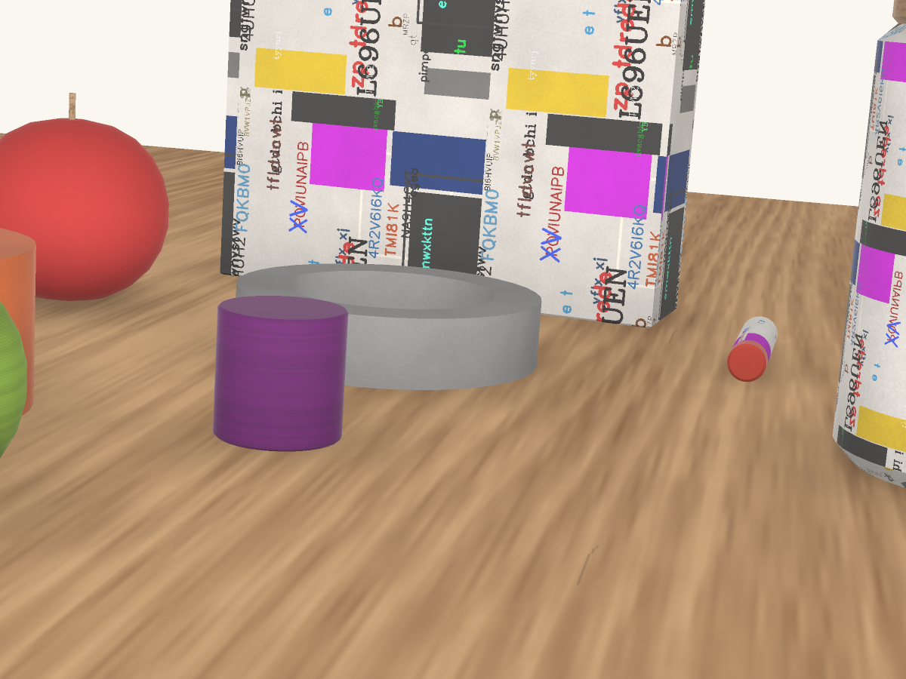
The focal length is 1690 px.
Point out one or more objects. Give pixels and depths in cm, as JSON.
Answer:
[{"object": "marker", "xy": [752, 349], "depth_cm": 59.8}]

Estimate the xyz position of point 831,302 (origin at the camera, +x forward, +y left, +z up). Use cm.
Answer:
(78.6, -17.7, 1.7)

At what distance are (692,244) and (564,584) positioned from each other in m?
0.59

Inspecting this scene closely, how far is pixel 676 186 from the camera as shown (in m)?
0.70

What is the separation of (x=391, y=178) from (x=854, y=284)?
27.4cm

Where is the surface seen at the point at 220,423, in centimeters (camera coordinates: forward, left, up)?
(47.7, 6.6, -2.4)

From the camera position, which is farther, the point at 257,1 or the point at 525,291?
the point at 257,1

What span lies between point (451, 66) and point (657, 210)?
0.344 ft

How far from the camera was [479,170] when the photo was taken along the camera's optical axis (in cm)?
70.3

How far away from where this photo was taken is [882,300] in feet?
1.55

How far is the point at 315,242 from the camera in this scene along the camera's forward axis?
733mm

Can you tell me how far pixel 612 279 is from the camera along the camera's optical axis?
692 mm

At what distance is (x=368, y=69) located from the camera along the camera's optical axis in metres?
0.71

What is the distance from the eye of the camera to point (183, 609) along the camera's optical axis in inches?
13.69

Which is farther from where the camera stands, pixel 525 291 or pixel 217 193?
pixel 217 193

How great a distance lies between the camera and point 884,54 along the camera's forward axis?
47.2cm

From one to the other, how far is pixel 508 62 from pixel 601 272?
0.09 meters

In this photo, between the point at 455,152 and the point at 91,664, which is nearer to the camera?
the point at 91,664
